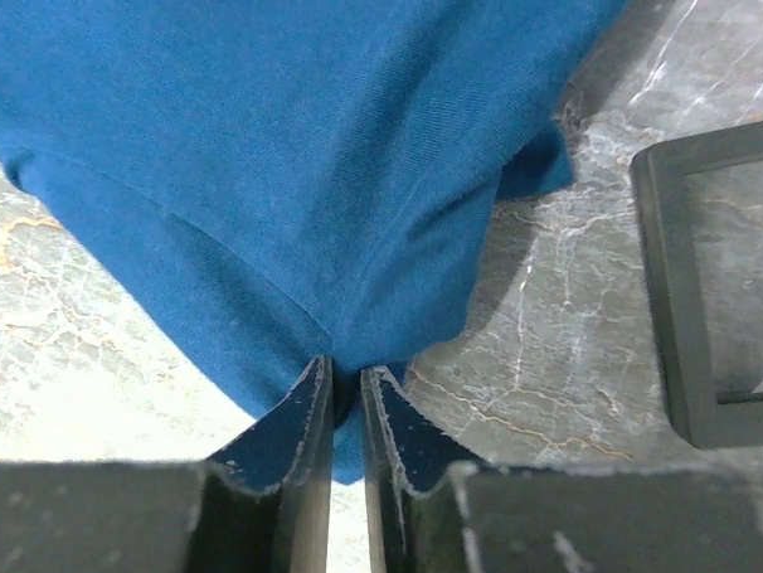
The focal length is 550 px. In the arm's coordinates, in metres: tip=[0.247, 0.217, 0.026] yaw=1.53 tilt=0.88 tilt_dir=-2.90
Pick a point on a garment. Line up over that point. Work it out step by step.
Garment: pixel (263, 145)
Spot straight below the gripper: (346, 365)
Offset right in the picture: about -0.028 m
Offset up in the picture: about 0.062 m
Picture right, in the arm's axes = (cos(yaw), sin(yaw)) = (cos(1.53), sin(1.53)) = (0.041, 0.999)
Picture up, in the arm's axes = (-sin(yaw), cos(yaw)) = (-0.999, 0.041)
Move = offset right * picture right + offset up * picture up = -0.028 * (0.041, 0.999) + 0.062 * (-0.999, 0.041) = (-0.063, -0.025) m
Goal = tip + move = (0.247, 0.217) + (-0.063, -0.025) = (0.184, 0.192) m
Length of the move = sqrt((-0.063)^2 + (-0.025)^2) = 0.068 m
Lined up to begin with (within 0.02 m)? 0.068 >= 0.02, so no
